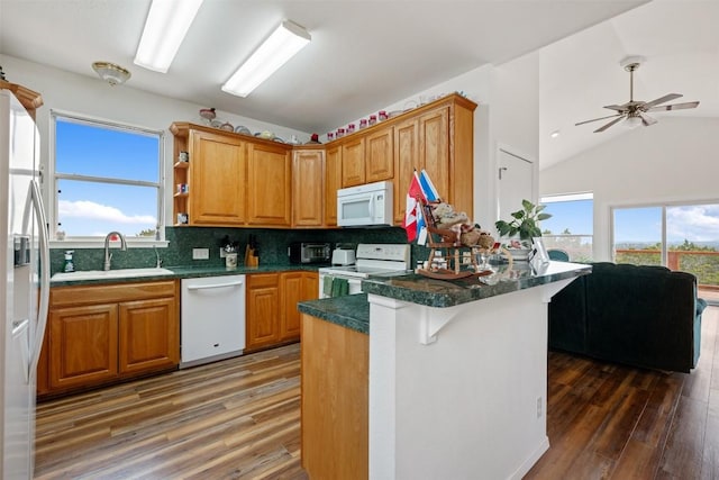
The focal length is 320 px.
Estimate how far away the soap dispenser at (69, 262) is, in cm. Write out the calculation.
Edges: (68, 250), (69, 272)
Real size ≈ 19.9 cm
Apparent size = √((69 − 68)² + (272 − 250)²) = 22 px
Distance from the camera = focal length × real size / apparent size = 320 × 19.9 / 22 = 289.5 cm
